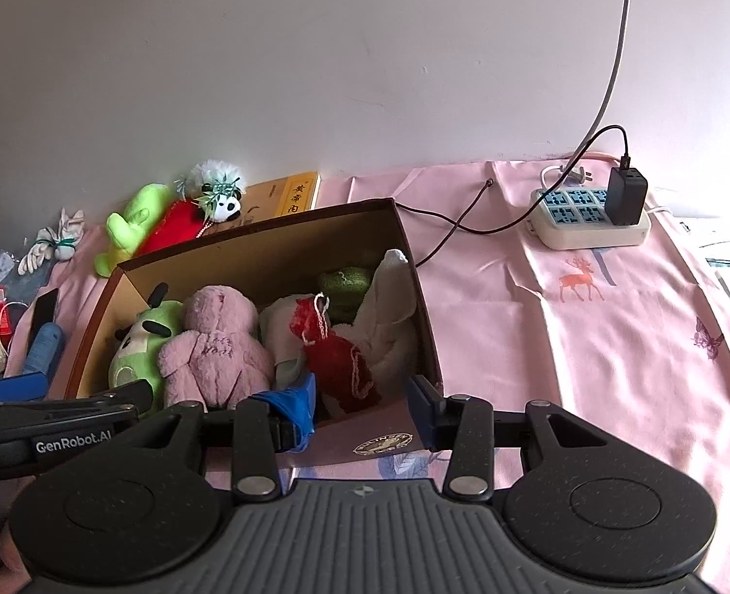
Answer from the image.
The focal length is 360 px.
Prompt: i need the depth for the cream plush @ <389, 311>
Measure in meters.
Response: The camera is 0.286 m from the cream plush @ <389, 311>.

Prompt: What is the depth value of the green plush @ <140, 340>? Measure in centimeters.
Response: Roughly 25.7 cm.

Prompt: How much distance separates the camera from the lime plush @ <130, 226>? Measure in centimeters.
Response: Around 47.9 cm.

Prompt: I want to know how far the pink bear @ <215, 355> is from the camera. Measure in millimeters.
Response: Its depth is about 255 mm.

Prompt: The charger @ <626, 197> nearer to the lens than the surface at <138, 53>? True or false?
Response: true

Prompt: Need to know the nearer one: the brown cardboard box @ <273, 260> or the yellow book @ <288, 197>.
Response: The closer one is the brown cardboard box.

